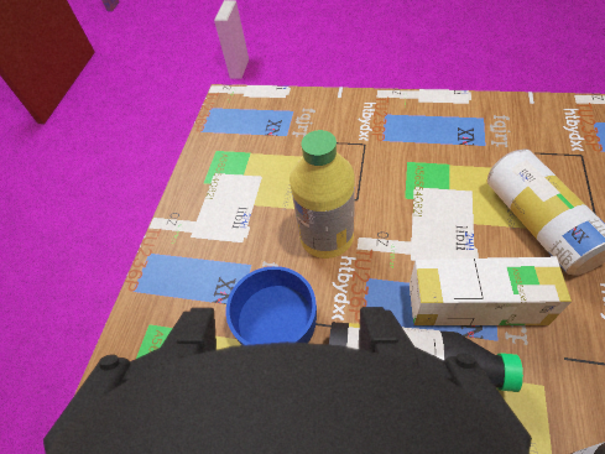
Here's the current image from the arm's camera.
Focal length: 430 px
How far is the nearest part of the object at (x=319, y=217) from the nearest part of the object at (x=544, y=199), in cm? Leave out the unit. 15
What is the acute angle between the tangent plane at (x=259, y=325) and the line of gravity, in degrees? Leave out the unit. 90
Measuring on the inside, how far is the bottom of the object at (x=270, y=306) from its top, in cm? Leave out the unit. 3
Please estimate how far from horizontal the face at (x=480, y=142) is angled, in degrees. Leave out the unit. 0
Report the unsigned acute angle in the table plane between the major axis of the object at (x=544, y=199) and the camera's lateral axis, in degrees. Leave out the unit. 68
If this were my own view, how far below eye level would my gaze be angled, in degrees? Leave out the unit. 55
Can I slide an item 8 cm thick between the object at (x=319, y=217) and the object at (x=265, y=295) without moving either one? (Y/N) N
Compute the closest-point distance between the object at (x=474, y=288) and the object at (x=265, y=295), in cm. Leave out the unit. 9
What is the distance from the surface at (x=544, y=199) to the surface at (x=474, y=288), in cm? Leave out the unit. 13
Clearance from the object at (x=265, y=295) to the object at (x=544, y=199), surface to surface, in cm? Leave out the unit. 23
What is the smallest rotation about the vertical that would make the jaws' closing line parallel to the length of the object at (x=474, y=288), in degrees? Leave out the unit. 3
